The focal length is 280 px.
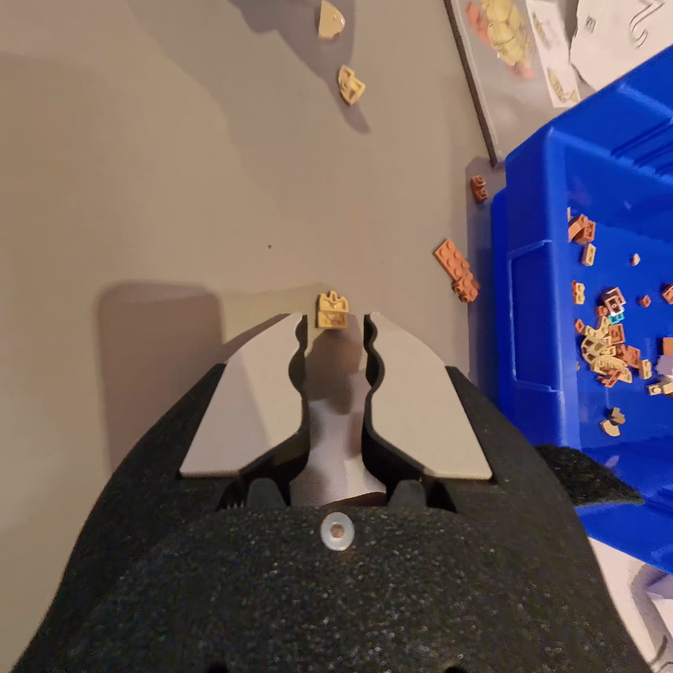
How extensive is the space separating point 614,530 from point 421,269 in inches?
6.15

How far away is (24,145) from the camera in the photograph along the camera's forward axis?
0.115 metres

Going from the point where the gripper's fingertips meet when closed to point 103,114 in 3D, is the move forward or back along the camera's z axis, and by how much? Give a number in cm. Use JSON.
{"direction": "back", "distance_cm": 1.9}

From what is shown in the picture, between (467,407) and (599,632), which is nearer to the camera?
(599,632)

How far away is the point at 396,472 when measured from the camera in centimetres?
6.9

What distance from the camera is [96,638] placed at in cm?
3.8

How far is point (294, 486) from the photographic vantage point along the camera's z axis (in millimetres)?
143

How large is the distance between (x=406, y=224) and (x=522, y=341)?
9.6 centimetres

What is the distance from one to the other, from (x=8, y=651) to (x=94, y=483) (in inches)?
2.38

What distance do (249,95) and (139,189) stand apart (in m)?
0.077

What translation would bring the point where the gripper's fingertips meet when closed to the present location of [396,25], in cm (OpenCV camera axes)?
(3.9, -19.3, 4.0)

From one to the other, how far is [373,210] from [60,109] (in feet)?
0.489

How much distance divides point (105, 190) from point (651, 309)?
1.361 ft

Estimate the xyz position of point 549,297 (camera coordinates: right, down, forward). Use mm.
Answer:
(110, -20, 146)

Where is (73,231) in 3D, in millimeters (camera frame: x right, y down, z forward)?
(-111, -44, 119)

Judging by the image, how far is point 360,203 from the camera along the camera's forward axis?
0.546 ft

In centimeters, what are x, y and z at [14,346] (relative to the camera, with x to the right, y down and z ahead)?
(-12.5, 0.4, 11.0)

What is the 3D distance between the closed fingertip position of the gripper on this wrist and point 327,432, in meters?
0.061

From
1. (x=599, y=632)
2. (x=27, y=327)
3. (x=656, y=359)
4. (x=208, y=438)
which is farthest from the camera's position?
(x=656, y=359)

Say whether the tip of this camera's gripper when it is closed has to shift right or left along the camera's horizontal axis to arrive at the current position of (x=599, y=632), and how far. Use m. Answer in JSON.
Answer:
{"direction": "right", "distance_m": 0.040}

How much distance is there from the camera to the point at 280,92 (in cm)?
15.4

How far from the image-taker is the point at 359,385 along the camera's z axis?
0.159m

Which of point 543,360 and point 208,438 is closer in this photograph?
point 208,438

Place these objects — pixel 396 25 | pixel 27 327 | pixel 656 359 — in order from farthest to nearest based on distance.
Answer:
pixel 656 359 → pixel 396 25 → pixel 27 327

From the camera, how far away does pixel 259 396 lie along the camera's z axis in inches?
3.22

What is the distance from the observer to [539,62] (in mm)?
227

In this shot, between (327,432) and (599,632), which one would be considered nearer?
(599,632)
